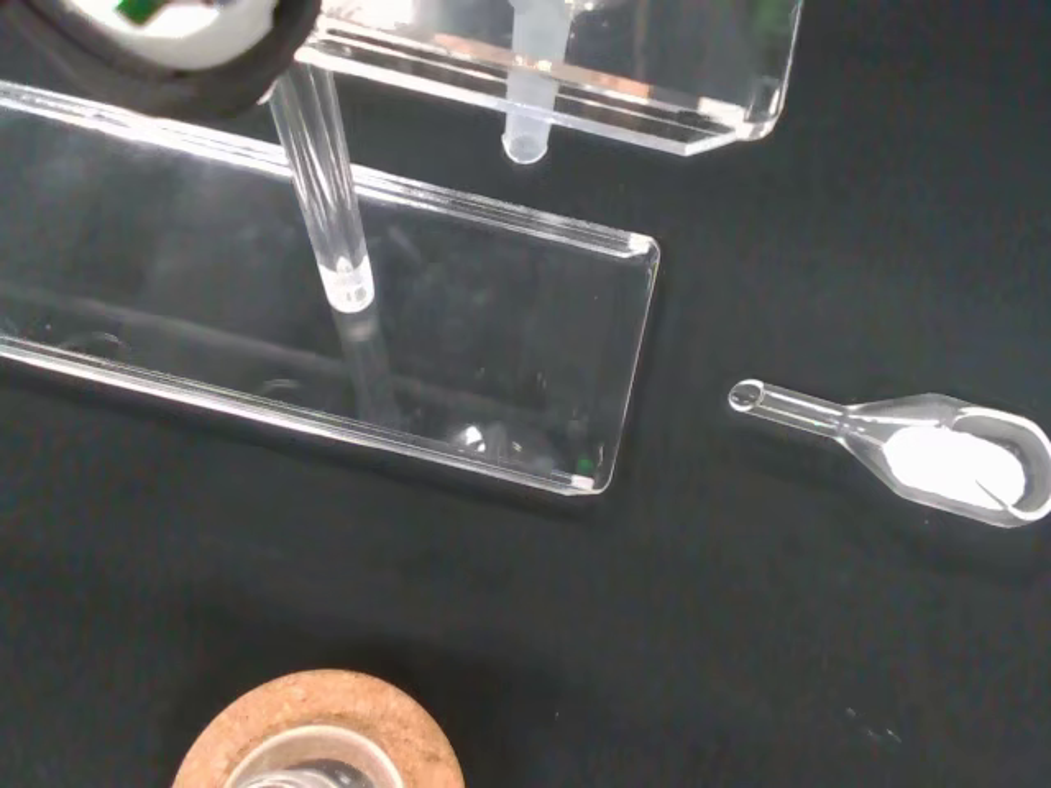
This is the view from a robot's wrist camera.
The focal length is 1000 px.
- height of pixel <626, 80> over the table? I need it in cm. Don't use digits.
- Eighteen centimetres.
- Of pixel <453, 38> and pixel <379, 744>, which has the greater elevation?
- Pixel <453, 38>.
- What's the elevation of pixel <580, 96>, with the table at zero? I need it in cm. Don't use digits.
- Eighteen centimetres.
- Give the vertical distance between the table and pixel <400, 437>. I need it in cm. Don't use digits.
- Zero centimetres.
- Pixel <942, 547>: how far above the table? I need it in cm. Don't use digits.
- Zero centimetres.
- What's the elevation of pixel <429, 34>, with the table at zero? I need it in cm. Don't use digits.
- Eighteen centimetres.
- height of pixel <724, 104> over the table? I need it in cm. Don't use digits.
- Eighteen centimetres.
